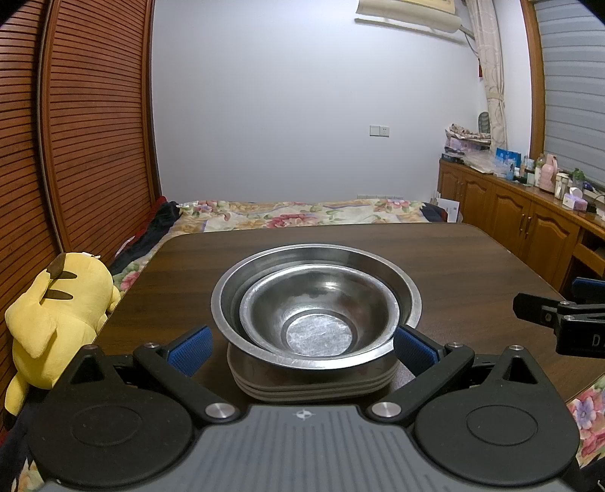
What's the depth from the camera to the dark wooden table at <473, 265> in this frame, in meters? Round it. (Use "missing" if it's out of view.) Estimated at 0.4 metres.
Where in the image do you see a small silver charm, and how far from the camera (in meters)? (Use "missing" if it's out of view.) missing
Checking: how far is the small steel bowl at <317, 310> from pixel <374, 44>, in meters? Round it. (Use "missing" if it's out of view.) The distance is about 2.3 metres.
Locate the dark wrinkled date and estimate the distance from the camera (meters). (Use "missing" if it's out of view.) missing
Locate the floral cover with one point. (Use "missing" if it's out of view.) <294, 215>
